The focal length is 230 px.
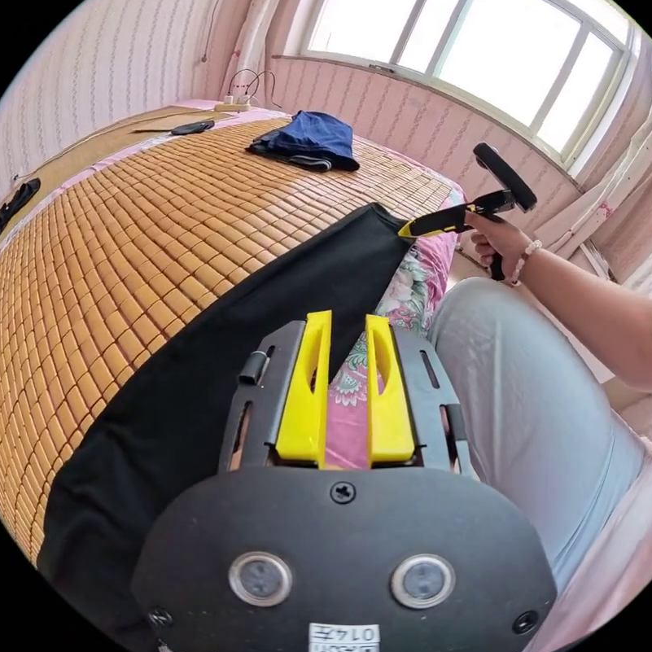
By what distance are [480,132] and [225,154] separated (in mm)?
1514

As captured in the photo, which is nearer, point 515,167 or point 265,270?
point 265,270

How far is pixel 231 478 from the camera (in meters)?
0.051

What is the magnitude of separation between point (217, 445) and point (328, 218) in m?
0.410

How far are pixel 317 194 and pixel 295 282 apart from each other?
290mm

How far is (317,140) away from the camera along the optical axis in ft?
1.796

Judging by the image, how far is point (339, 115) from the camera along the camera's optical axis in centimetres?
129.0

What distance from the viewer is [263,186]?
454 mm

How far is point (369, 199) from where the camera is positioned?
1.663ft

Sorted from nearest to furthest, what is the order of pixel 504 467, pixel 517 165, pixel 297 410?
pixel 297 410 → pixel 504 467 → pixel 517 165

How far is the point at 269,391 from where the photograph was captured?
80 mm

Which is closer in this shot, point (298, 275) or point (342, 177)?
point (298, 275)

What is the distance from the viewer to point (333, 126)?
25.72 inches

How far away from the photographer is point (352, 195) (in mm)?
499

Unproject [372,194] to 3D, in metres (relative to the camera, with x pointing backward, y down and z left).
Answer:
(-0.525, -0.339, -0.114)

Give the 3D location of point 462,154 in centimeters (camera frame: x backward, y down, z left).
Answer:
(-107.5, -114.4, -88.4)

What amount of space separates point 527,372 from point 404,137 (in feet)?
5.628

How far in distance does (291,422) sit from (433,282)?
16.39 inches

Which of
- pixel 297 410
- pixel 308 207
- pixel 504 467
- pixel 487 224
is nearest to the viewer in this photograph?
pixel 297 410

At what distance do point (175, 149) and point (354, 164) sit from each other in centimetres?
60.9

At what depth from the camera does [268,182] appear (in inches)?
18.40

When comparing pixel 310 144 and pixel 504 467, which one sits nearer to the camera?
pixel 504 467

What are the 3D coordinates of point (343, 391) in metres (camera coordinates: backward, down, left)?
(-0.254, 0.075, -0.018)
